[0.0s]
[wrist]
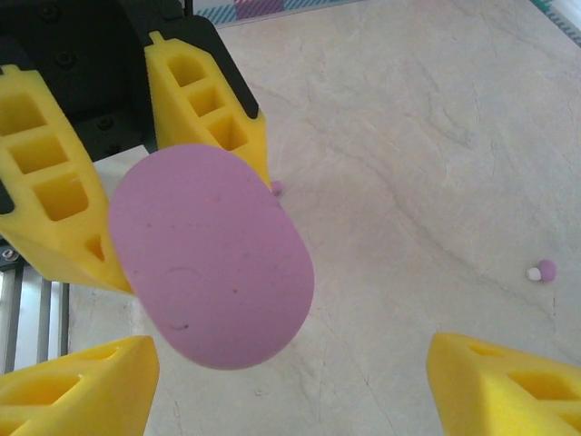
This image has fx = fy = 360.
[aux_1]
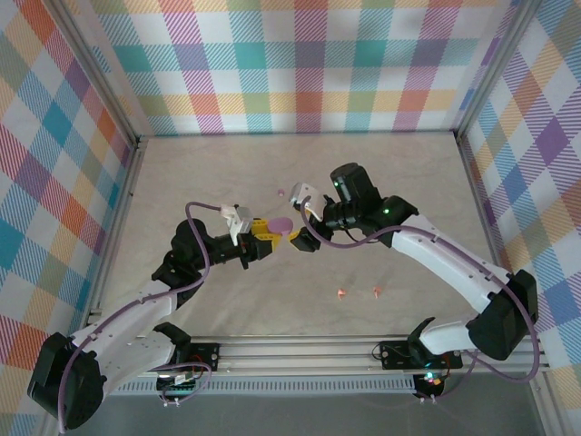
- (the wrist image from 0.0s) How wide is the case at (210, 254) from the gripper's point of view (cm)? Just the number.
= 4
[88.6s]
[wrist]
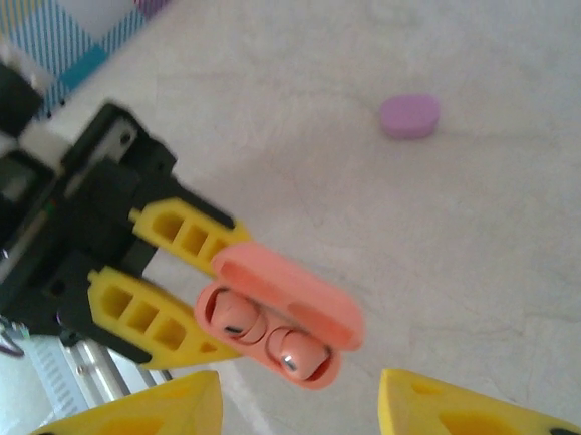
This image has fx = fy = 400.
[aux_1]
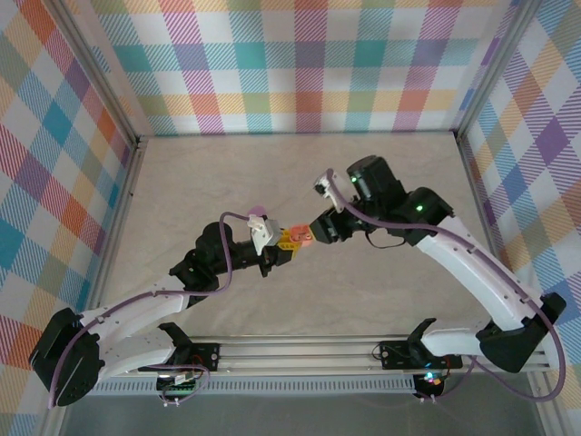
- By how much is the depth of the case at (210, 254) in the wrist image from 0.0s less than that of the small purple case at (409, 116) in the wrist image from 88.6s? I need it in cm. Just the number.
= 31
